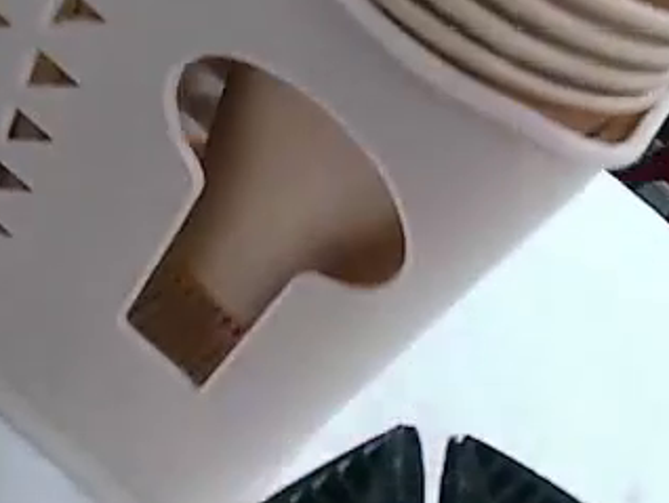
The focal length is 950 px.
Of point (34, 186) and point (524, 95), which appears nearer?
point (524, 95)

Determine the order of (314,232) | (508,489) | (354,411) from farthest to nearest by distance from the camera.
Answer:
(354,411)
(314,232)
(508,489)

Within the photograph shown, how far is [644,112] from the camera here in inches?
5.73

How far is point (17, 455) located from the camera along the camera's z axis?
0.799 feet

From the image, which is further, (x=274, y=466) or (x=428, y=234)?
(x=274, y=466)

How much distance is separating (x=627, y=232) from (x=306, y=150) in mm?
335

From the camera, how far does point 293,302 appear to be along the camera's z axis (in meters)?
0.182

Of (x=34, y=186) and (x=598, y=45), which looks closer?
(x=598, y=45)

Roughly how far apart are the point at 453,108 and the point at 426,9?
0.58 inches

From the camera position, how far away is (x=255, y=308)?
195 mm

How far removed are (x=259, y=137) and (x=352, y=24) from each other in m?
0.037

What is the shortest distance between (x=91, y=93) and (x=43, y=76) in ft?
0.048

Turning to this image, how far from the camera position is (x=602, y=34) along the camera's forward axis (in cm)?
13.0

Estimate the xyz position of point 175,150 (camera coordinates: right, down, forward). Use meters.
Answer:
(-0.028, -0.018, 0.178)

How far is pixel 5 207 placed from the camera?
0.698 feet

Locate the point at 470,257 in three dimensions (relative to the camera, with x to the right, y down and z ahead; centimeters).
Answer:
(2.3, 0.1, 16.1)

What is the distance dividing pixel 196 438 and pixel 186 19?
0.325 ft

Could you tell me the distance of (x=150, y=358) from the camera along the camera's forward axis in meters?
0.213

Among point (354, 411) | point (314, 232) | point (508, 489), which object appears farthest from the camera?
point (354, 411)

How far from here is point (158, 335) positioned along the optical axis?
211mm

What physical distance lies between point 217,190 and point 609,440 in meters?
0.232

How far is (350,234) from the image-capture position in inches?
6.80

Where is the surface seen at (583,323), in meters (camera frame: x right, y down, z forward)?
(0.108, 0.031, 0.401)
